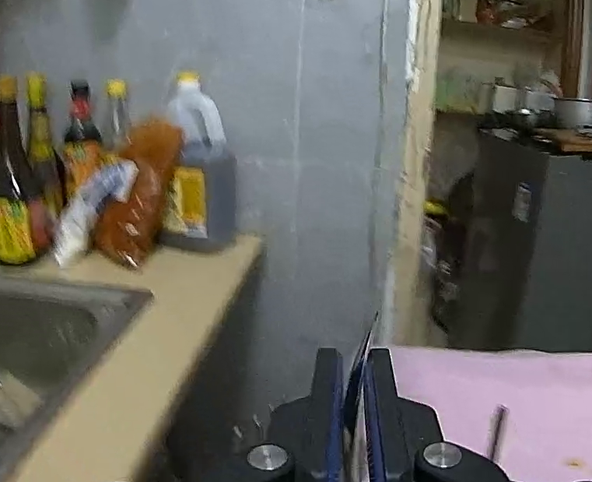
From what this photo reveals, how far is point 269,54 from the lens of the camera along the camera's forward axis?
2.183ft

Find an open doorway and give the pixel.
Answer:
[576, 88]

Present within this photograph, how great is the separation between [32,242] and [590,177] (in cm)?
115.2

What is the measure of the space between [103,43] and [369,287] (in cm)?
59.3

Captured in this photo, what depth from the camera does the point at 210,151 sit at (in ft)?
2.10

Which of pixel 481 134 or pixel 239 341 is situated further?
pixel 481 134

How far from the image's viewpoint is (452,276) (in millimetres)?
1710

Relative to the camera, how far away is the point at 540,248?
1054 millimetres

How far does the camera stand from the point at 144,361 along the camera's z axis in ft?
1.38

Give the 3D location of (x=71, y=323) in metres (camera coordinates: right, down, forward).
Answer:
(-0.270, 0.097, 0.522)

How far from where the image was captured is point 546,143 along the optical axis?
1.08 metres

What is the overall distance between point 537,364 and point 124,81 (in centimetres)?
69.4

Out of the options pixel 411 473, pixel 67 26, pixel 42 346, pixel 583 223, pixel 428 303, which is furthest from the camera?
pixel 428 303

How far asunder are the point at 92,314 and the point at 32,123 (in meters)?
0.34

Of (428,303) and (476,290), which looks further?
(428,303)

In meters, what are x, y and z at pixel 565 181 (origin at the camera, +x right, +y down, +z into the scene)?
(0.630, -0.141, 0.996)

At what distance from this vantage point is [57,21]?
0.68m

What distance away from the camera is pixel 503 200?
4.116ft

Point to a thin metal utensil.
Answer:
[362, 360]
